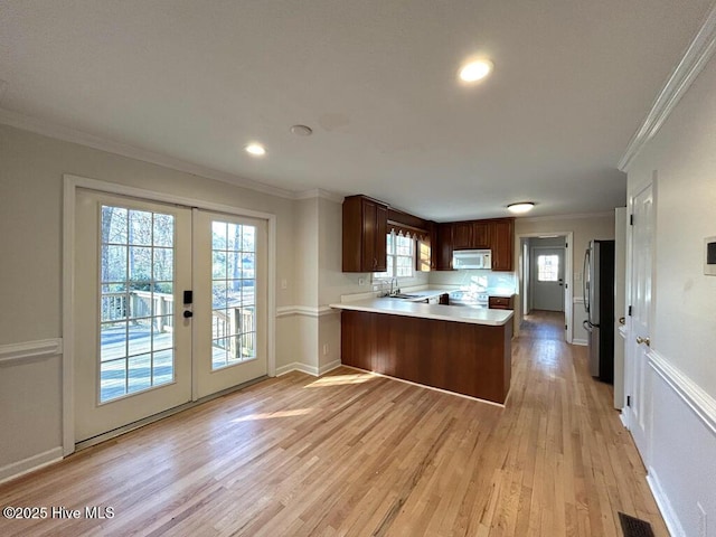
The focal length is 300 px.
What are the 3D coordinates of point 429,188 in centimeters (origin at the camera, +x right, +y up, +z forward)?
(89, 100, 375)

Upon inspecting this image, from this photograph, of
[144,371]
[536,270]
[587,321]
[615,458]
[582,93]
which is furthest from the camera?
[536,270]

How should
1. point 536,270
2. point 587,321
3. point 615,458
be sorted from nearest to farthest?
point 615,458
point 587,321
point 536,270

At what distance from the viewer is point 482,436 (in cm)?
246

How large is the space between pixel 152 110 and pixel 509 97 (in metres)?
2.14

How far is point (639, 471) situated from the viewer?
202 cm

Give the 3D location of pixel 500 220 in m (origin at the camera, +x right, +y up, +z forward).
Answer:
(2.81, 0.94, 5.91)

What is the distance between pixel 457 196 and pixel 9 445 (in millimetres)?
4764

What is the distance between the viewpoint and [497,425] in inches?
104

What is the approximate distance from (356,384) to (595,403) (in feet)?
8.17

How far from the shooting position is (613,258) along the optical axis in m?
3.56

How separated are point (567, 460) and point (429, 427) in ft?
3.27

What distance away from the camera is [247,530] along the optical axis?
1.58 meters

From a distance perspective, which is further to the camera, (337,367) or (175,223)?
(337,367)

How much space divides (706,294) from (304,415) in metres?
2.79

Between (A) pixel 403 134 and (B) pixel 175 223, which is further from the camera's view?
(B) pixel 175 223

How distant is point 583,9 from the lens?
1.10 meters

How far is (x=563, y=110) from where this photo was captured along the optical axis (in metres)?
1.82

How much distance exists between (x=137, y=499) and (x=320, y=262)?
2.66 metres

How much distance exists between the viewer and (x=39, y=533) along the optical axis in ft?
5.14

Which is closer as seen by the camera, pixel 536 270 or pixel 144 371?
pixel 144 371

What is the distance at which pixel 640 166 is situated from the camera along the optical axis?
88.4 inches

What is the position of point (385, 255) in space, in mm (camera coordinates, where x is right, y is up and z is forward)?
(415, 195, 4535)
